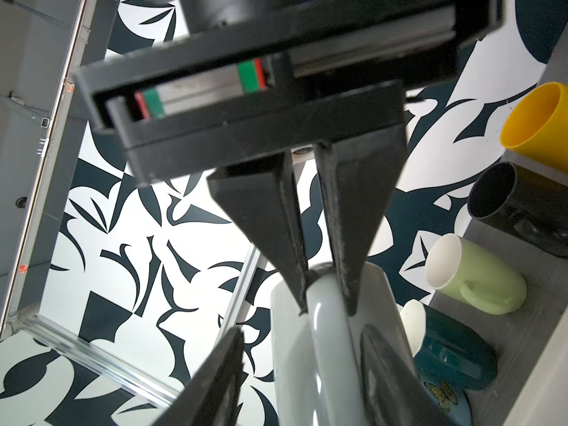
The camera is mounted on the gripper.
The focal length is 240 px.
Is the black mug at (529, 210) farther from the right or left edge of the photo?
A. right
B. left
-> B
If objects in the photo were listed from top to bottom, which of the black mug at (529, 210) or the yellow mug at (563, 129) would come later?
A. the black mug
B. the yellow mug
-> A
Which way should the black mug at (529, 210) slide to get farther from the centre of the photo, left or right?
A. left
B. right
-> B
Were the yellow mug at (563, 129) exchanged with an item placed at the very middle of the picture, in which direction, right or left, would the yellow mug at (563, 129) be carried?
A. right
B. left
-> B
